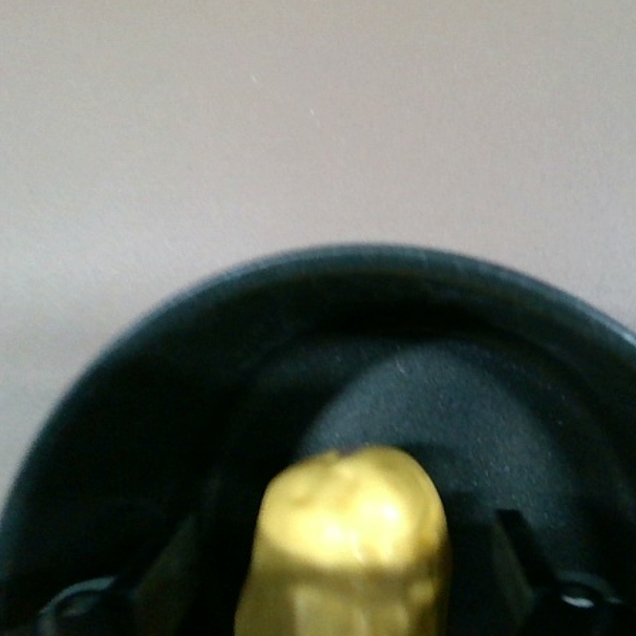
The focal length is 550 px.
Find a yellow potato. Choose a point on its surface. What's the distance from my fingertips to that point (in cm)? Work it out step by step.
Where the fingertips would meet: at (345, 525), depth ≈ 16.4 cm
Yellow potato: at (345, 552), depth ≈ 14.1 cm
Forward = object depth − fingertip depth = 14.1 − 16.4 = -2.3 cm
Right of the fingertips ≈ 0.1 cm
Down from the fingertips ≈ -0.1 cm
Total distance = √(forward² + right² + down²) = √((-2.3)² + 0.1² + (-0.1)²) = 2.3 cm
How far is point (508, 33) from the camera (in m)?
0.200
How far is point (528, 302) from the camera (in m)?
0.102
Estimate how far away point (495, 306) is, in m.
0.123
